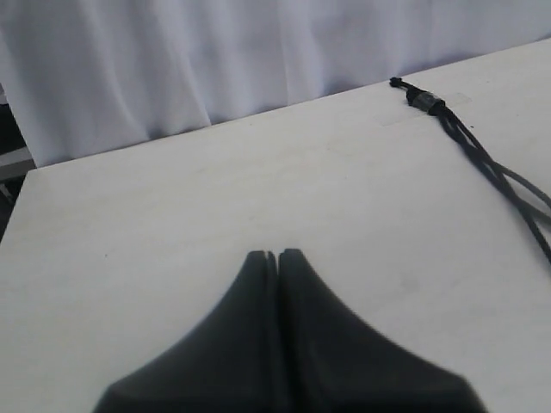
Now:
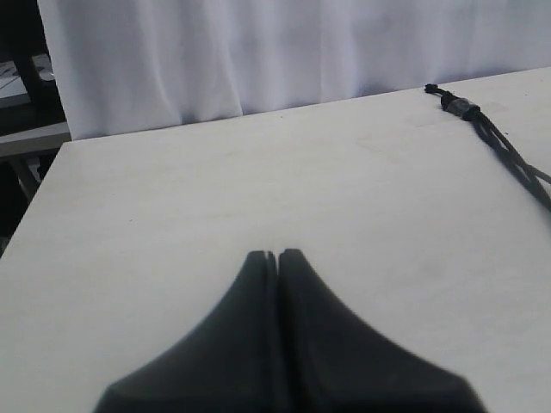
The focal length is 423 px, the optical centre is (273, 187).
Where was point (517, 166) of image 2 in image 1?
[485, 164]
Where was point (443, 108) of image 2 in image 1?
[409, 103]
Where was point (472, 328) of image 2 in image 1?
[450, 344]
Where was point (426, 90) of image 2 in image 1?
[391, 84]
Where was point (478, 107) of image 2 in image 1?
[443, 102]
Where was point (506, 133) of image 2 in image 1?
[472, 127]
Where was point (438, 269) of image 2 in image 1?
[415, 283]
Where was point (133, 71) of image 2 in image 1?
[92, 92]
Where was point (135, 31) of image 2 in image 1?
[89, 51]
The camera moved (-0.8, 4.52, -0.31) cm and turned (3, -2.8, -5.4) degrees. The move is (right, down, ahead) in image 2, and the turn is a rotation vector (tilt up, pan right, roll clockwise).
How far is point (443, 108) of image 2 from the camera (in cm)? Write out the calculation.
Match in image 1: (409, 103)
Lens distortion: small
Corrected for the turn = (409, 103) rotated by (-3, 2.8, 5.4) degrees = (437, 139)
Disparity in y = 139 - 108 = 31 px
Pixels from centre = 139 - 187 = -48 px
Depth = (focal length · move down - pixels from centre · move ahead) / disparity = (423 · 4.52 - (-48) · (-0.31)) / 31 = (1911.96 - 14.88) / 31 = 1897.08 / 31 = 61.2 cm
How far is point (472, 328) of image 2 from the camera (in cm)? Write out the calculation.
Match in image 1: (450, 344)
Lens distortion: small
Corrected for the turn = (450, 344) rotated by (-3, 2.8, 5.4) degrees = (462, 391)
Disparity in y = 391 - 328 = 63 px
Pixels from centre = 391 - 187 = 204 px
Depth = (focal length · move down - pixels from centre · move ahead) / disparity = (423 · 4.52 - 204 · (-0.31)) / 63 = (1911.96 - (-63.24)) / 63 = 1975.2 / 63 = 31.4 cm
